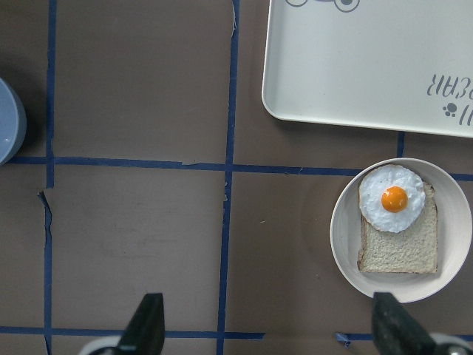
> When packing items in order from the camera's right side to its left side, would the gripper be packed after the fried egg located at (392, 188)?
yes
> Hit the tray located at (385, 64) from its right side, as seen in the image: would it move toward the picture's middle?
yes
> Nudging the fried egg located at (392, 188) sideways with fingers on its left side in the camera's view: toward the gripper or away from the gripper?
away from the gripper
